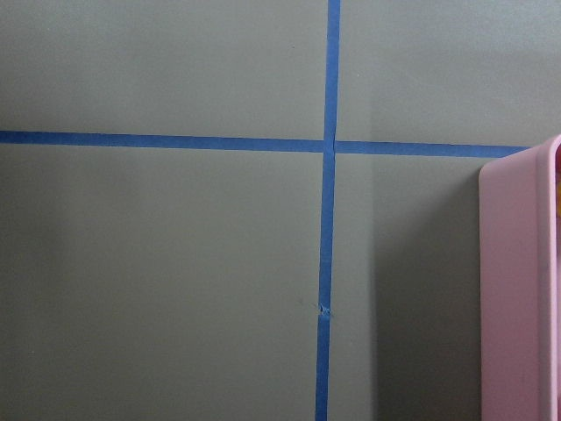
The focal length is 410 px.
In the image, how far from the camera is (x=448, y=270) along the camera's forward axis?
33.3 cm

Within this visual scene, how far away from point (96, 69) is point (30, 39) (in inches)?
2.31

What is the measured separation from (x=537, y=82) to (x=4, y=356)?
1.599 feet

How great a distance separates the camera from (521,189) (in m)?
0.261

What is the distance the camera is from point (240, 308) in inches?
13.07

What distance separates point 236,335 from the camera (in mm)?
333

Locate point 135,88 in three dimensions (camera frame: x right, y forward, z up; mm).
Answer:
(-116, 326, 100)

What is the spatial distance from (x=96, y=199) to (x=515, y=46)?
360 millimetres

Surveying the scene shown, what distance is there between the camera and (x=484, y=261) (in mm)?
322

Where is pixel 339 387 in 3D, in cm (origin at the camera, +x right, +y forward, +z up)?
(4.8, 33.5, -14.3)

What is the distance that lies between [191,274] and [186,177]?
7.8 cm

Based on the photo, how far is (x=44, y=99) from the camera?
0.325 metres

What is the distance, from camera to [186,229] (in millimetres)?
330

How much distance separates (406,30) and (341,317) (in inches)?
9.37

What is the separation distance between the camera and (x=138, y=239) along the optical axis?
329 mm

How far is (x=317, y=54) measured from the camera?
32.7 centimetres

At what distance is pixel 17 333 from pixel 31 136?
0.526 ft

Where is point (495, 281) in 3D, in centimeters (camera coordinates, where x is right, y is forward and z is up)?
(16.0, 30.3, -5.1)
